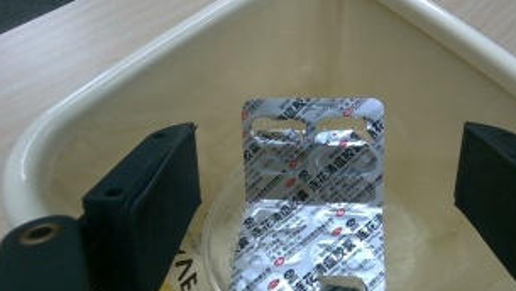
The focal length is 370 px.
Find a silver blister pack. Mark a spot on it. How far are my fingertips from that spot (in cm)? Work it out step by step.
Where the fingertips would meet: at (332, 144), depth: about 11.4 cm
Silver blister pack: at (307, 268), depth: about 14.0 cm
Forward = object depth - fingertip depth = 14.0 - 11.4 = 2.6 cm
Right of the fingertips: about -0.7 cm
Down from the fingertips: about 4.9 cm
Straight-line distance = sqrt(forward^2 + right^2 + down^2) = sqrt(2.6^2 + (-0.7)^2 + 4.9^2) = 5.6 cm
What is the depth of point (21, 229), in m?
0.063
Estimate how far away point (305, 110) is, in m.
0.147
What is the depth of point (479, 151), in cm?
9.0
